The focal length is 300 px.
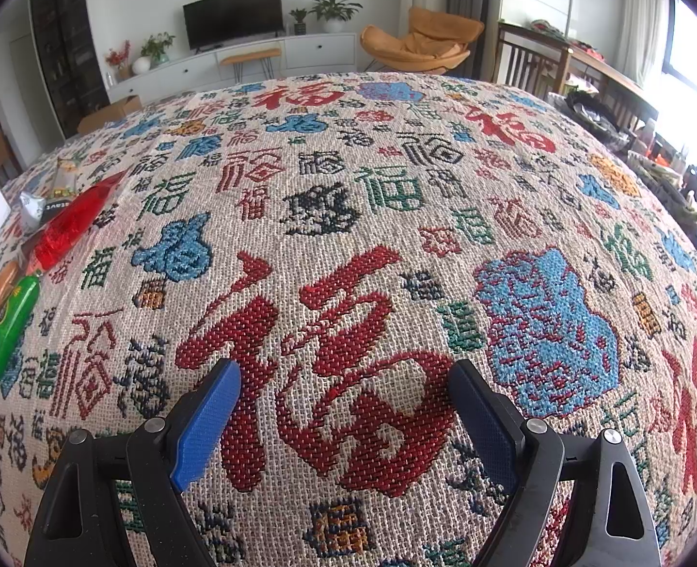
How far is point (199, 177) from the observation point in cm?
21.0

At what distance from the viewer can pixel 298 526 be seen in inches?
3.11

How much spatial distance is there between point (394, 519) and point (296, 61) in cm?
274.4

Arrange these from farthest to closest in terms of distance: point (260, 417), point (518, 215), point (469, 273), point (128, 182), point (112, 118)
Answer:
point (112, 118), point (128, 182), point (518, 215), point (469, 273), point (260, 417)

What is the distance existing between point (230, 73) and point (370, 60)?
1206 millimetres

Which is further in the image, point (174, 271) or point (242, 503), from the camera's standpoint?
point (174, 271)

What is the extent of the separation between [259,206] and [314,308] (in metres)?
0.086

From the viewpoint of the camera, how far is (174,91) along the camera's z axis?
1945 mm

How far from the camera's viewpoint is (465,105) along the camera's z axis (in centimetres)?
32.6

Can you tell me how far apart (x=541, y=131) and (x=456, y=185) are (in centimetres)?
24.3

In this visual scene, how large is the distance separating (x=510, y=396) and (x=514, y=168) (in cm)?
20.5

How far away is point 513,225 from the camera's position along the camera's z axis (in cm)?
17.5

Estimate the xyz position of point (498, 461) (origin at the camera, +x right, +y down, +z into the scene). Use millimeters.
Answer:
(42, 49, 65)

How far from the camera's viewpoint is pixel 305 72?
205.8cm

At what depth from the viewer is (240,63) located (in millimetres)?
1886

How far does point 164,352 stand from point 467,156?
261mm

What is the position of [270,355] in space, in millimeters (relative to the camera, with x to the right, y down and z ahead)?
(-33, 31, 122)

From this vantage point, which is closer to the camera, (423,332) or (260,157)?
(423,332)

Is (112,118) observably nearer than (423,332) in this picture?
No

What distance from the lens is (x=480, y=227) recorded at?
173mm

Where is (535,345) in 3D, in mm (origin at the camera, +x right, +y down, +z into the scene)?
(91, 30, 123)

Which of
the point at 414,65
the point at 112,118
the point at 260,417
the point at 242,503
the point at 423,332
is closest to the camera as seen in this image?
the point at 242,503

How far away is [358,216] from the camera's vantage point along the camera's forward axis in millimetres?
176
